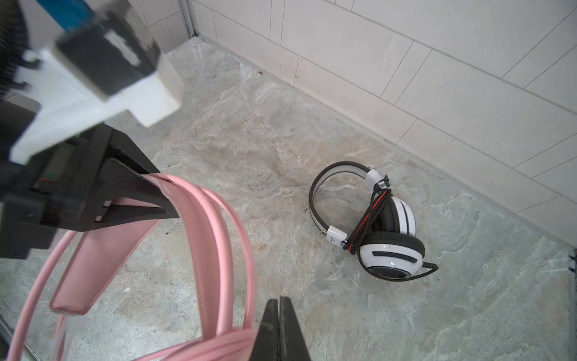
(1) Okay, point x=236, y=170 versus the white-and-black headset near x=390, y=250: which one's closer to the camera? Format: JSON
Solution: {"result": "white-and-black headset near x=390, y=250"}
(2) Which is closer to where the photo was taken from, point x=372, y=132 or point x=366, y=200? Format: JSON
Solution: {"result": "point x=366, y=200"}
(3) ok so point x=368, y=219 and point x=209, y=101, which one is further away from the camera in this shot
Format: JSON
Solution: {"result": "point x=209, y=101"}
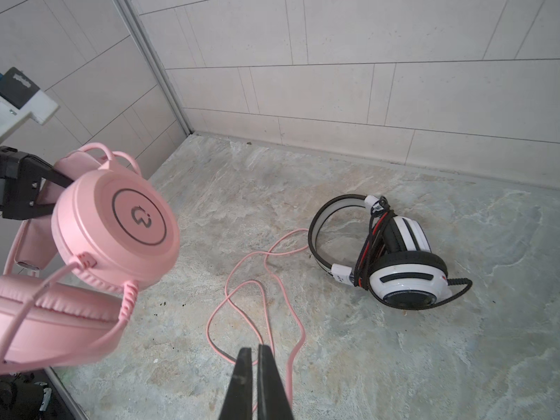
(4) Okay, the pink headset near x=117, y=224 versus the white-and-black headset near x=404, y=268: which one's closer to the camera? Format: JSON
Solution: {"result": "pink headset"}
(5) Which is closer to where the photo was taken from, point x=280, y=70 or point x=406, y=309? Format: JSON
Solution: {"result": "point x=406, y=309"}
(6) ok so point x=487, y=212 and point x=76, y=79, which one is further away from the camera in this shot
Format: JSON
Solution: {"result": "point x=76, y=79"}
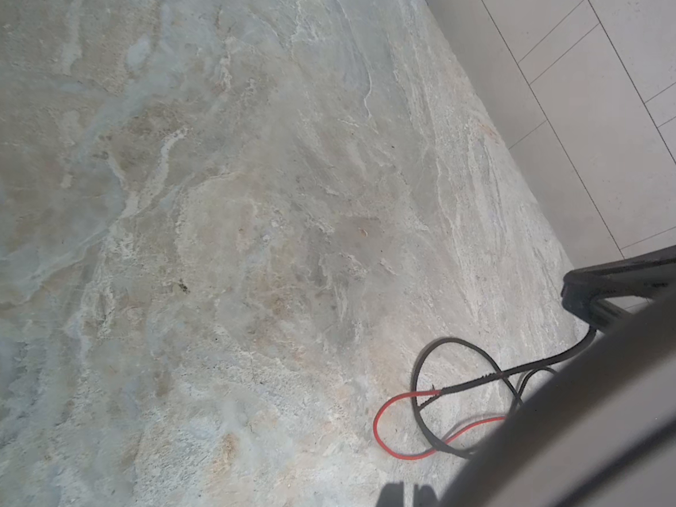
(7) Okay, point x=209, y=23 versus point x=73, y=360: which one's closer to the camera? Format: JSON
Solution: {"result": "point x=73, y=360"}
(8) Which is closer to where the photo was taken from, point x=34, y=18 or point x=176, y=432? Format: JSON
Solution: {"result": "point x=176, y=432"}
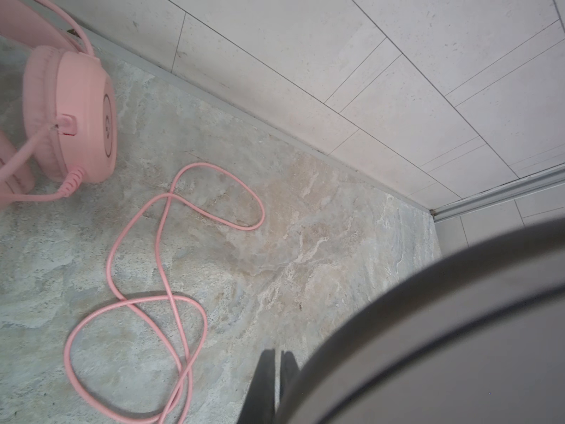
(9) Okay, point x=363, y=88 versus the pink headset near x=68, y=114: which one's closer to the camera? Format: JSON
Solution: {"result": "pink headset near x=68, y=114"}
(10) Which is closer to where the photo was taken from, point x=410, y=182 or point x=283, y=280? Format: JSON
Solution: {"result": "point x=283, y=280"}
